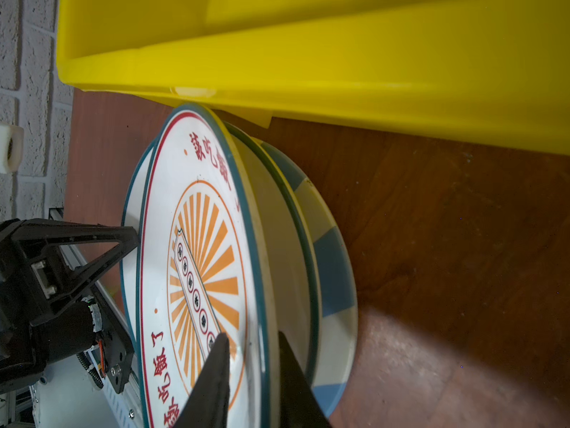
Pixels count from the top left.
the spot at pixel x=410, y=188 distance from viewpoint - 5.0 inches
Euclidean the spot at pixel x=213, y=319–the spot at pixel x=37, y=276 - 6.4 inches
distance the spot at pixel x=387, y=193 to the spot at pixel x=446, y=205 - 1.0 inches
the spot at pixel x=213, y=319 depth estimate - 4.9 inches
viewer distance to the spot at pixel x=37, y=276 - 6.4 inches
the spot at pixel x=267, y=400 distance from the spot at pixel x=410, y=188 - 4.2 inches
